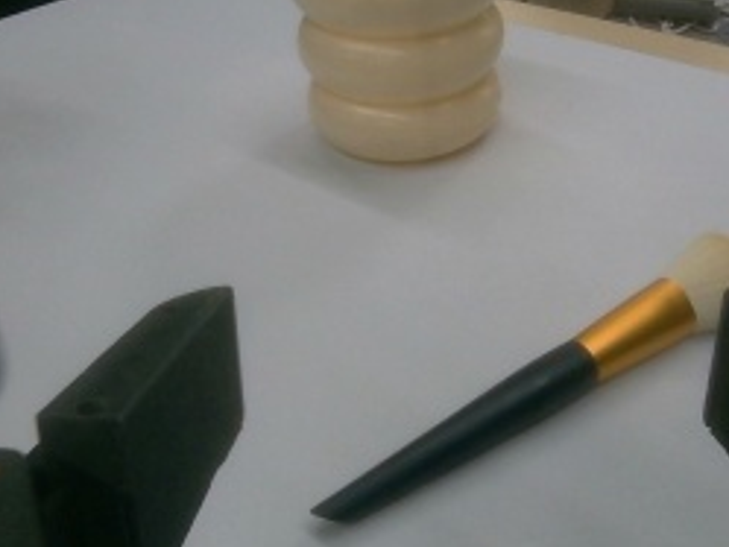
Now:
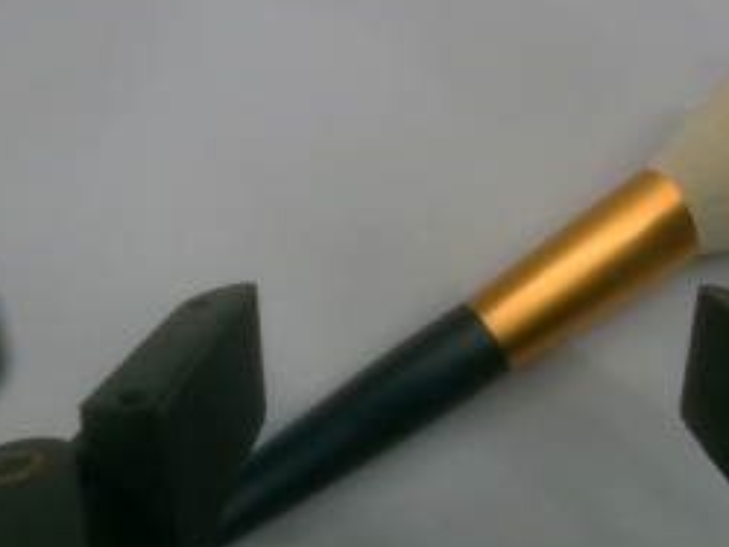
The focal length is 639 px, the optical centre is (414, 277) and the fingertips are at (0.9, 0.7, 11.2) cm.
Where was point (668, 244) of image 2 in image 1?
[682, 315]
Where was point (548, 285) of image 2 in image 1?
[618, 330]
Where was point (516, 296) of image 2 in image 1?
[601, 335]
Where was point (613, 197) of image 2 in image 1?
[646, 290]
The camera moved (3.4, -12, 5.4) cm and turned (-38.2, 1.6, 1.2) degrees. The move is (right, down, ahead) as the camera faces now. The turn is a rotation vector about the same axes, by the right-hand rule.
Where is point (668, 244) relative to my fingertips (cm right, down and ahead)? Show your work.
Same point in image 1: (682, 315)
Lens distortion: small
Without the rotation = (682, 315) rotated by (38.2, -1.6, -1.2) degrees = (712, -172)
Shift in y = -172 - 244 = -416 px
Pixels from centre = -172 - 277 = -449 px
Depth = (focal length * move down - pixels from centre * move ahead) / shift = (639 * (-12) - (-449) * 5.4) / (-416) = (-7668 - (-2424.6)) / (-416) = -5243.4 / (-416) = 12.6 cm
Right of the camera = (x - centre x) * depth / focal length = (668 - 414) * 12.6 / 639 = 5.0 cm
Down from the camera = (y - centre y) * depth / focal length = (244 - 277) * 12.6 / 639 = -0.7 cm
Offset = (right, down, depth) - fingertips = (5.0, -0.7, 12.6) - (0.9, 0.7, 11.2) = (4.1, -1.4, 1.4) cm
Would the fingertips close on that exact spot? no
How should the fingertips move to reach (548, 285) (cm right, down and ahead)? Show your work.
Same point in image 1: (618, 330)
Lens distortion: small
Without the rotation = (618, 330) rotated by (38.2, -1.6, -1.2) degrees = (632, -149)
Shift in y = -149 - 285 = -434 px
Pixels from centre = -149 - 277 = -426 px
Depth = (focal length * move down - pixels from centre * move ahead) / shift = (639 * (-12) - (-426) * 5.4) / (-434) = (-7668 - (-2300.4)) / (-434) = -5367.6 / (-434) = 12.4 cm
Right of the camera = (x - centre x) * depth / focal length = (548 - 414) * 12.4 / 639 = 2.6 cm
Down from the camera = (y - centre y) * depth / focal length = (285 - 277) * 12.4 / 639 = 0.2 cm
Offset = (right, down, depth) - fingertips = (2.6, 0.2, 12.4) - (0.9, 0.7, 11.2) = (1.7, -0.5, 1.2) cm
Would the fingertips close on that exact spot? maybe
